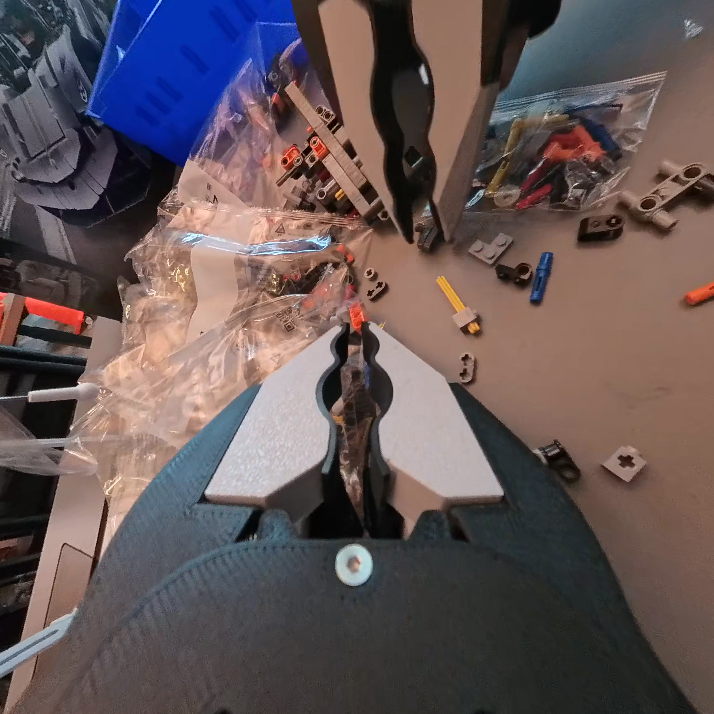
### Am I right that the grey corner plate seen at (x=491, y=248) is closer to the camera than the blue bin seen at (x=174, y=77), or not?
yes

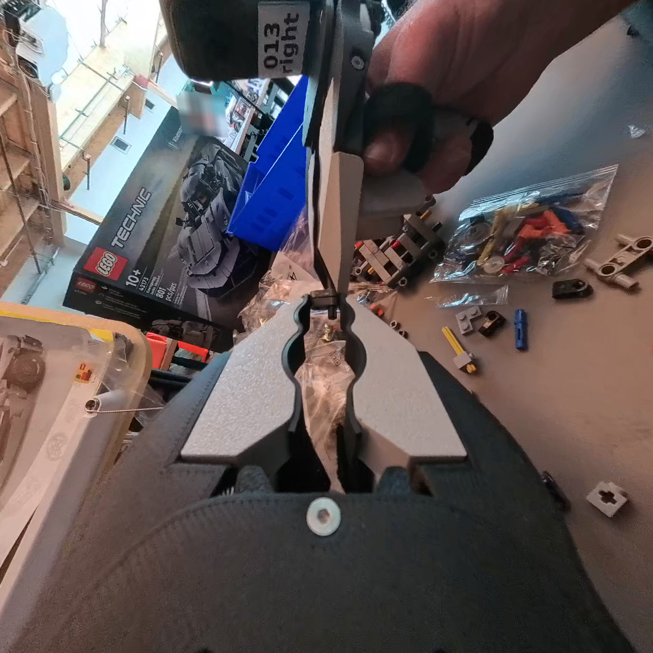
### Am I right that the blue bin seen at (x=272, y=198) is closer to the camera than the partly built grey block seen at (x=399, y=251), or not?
no

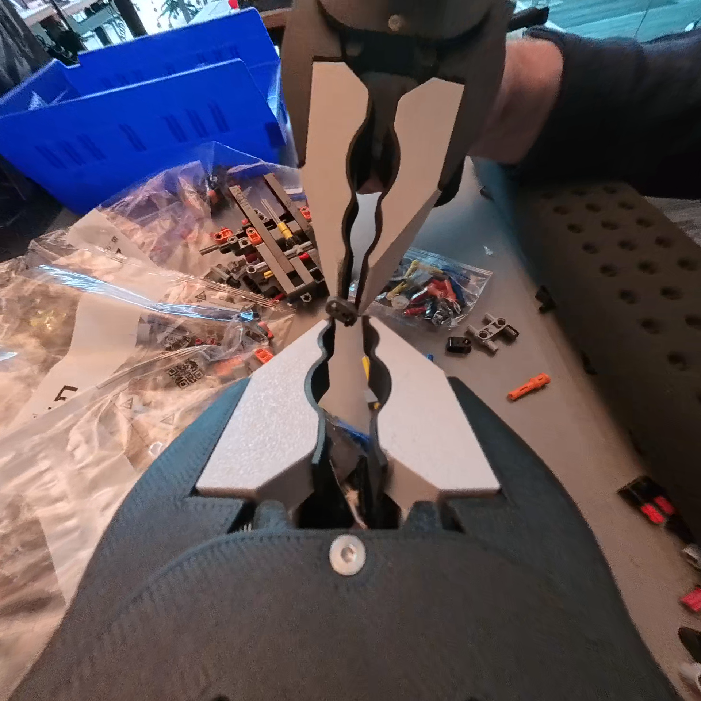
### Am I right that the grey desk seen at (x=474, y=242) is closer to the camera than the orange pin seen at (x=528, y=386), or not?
no

